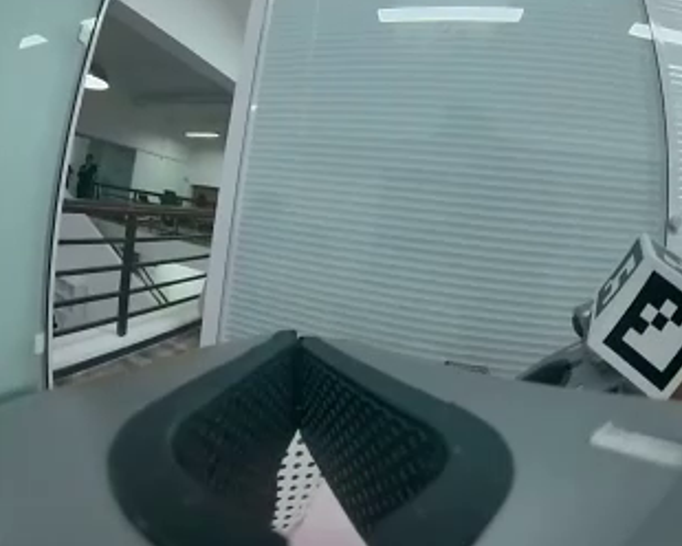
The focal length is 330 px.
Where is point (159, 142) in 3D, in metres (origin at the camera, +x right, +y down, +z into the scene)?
(-2.253, -1.542, 3.496)

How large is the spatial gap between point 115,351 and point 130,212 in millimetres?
914

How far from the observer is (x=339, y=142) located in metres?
0.794

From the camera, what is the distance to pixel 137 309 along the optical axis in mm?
2292

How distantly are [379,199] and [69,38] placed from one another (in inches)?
58.52

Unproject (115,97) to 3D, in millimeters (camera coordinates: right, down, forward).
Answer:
(-2559, -1868, 2856)

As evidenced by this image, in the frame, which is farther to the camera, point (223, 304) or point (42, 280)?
point (42, 280)

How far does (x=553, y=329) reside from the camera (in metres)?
0.756

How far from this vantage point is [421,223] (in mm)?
785

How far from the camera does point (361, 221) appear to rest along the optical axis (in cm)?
81.4

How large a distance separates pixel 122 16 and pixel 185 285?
7.249ft

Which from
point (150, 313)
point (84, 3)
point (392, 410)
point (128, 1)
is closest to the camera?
point (392, 410)

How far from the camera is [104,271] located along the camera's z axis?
1.818 m

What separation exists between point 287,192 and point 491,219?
0.509 m

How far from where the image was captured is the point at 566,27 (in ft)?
2.045

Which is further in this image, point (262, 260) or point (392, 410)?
point (262, 260)

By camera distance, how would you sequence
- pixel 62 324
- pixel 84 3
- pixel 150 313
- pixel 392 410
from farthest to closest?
pixel 150 313, pixel 62 324, pixel 84 3, pixel 392 410

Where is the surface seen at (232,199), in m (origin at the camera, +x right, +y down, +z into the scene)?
(-0.299, -0.195, 0.866)

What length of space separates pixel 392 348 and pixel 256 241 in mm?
446

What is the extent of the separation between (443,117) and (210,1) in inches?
91.60

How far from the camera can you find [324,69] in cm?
77.1

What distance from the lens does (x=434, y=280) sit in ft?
2.620
